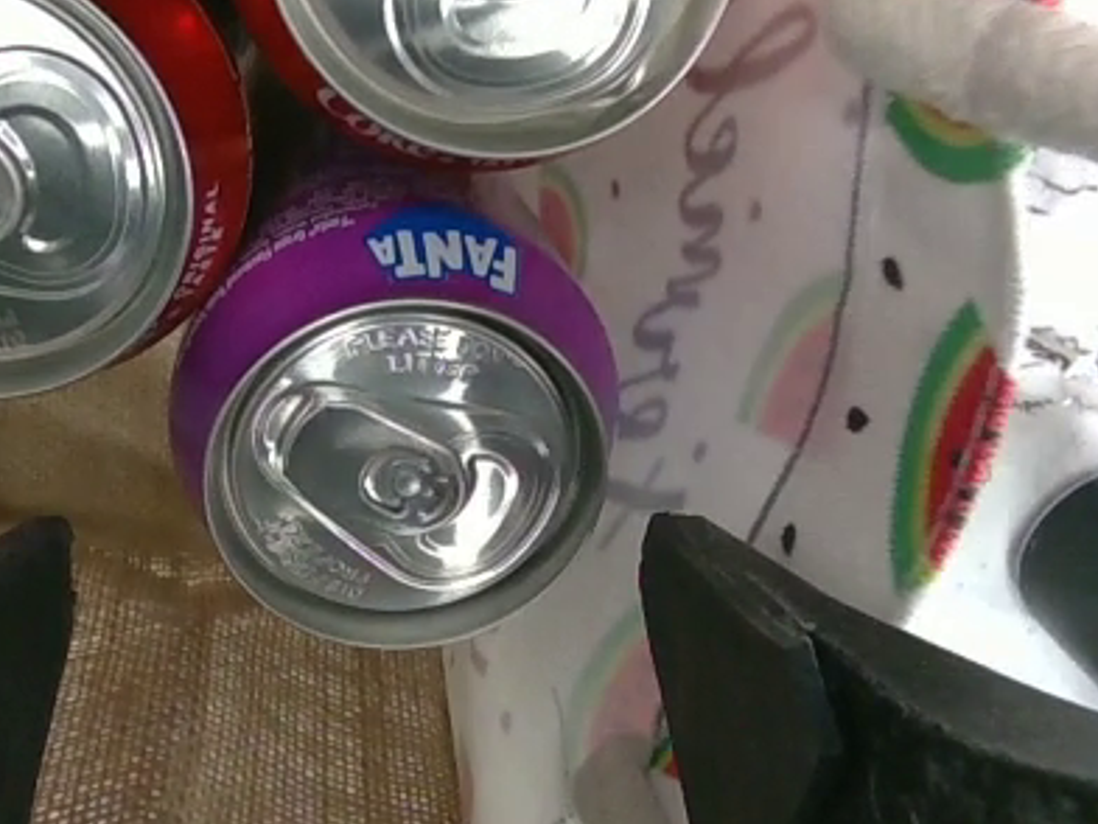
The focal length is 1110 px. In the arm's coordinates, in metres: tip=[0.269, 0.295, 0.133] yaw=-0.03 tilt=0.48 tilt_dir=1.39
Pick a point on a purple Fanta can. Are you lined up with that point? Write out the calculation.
Purple Fanta can: pixel (393, 379)
Going straight down, the gripper lands at: (358, 532)
Error right in the picture ≈ 0.005 m
Error up in the picture ≈ 0.023 m
Picture right, in the arm's axes = (cos(yaw), sin(yaw)) = (cos(-0.03), sin(-0.03)) = (1.000, -0.030)
Picture up, in the arm's axes = (-sin(yaw), cos(yaw)) = (0.030, 1.000)
Move = error right × picture right + error up × picture up = 0.005 × (1.000, -0.030) + 0.023 × (0.030, 1.000) = (0.006, 0.023) m
Goal = tip + move = (0.269, 0.295) + (0.006, 0.023) = (0.275, 0.318) m
Length of the move = √(0.006² + 0.023²) = 0.024 m
Lined up (within 0.02 m)? 0.024 ≥ 0.02, so no
